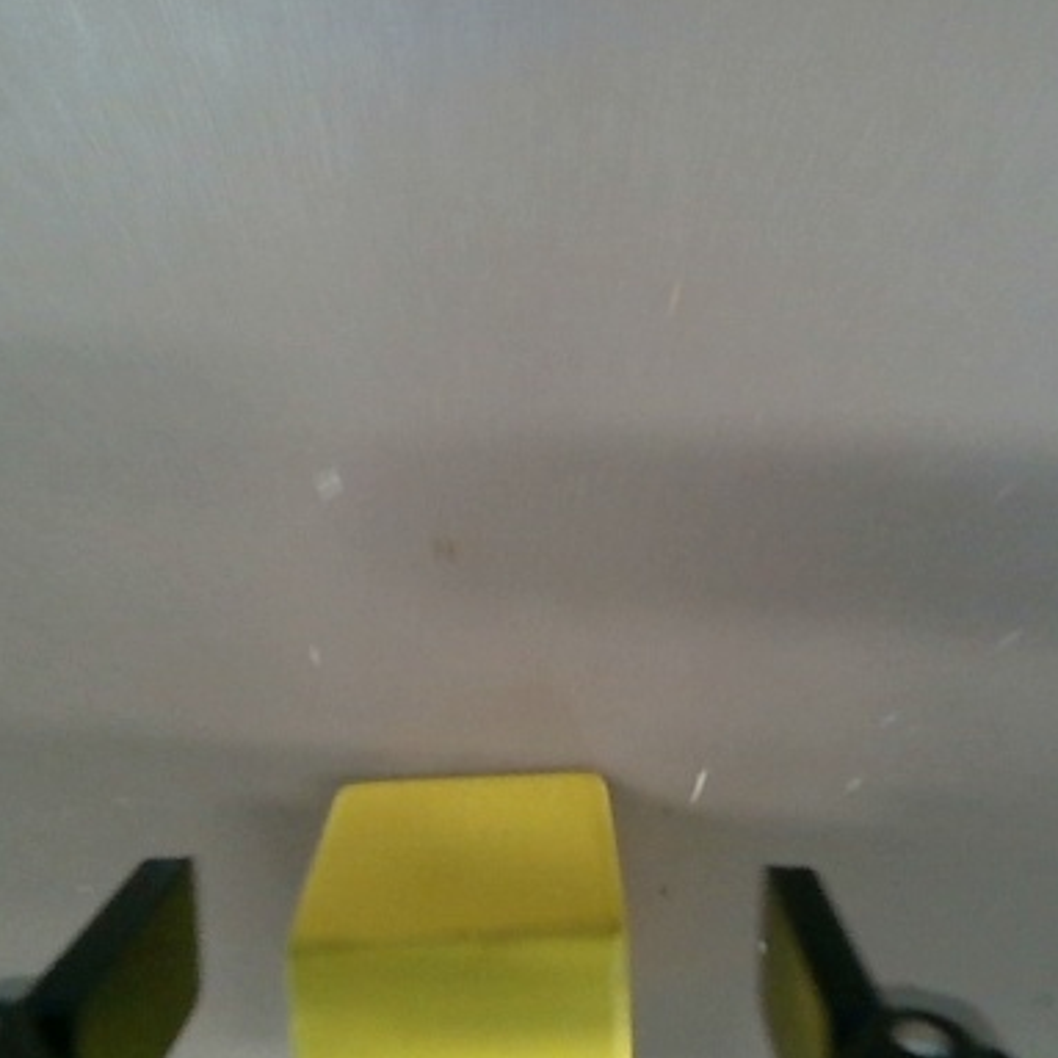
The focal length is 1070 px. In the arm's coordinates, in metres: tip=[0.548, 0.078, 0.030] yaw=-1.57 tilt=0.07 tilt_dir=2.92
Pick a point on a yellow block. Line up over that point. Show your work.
Yellow block: at (465, 965)
Going straight down, the gripper lands at: (489, 901)
Error right in the picture ≈ -0.002 m
Error up in the picture ≈ 0.003 m
Picture right, in the arm's axes = (cos(yaw), sin(yaw)) = (cos(-1.57), sin(-1.57)) = (0.001, -1.000)
Picture up, in the arm's axes = (-sin(yaw), cos(yaw)) = (1.000, 0.001)
Move = error right × picture right + error up × picture up = -0.002 × (0.001, -1.000) + 0.003 × (1.000, 0.001) = (0.003, 0.002) m
Goal = tip + move = (0.548, 0.078) + (0.003, 0.002) = (0.551, 0.080) m
Distance to move = √(0.003² + 0.002²) = 0.004 m
Lined up already (within 0.02 m)? 0.004 < 0.02, so yes
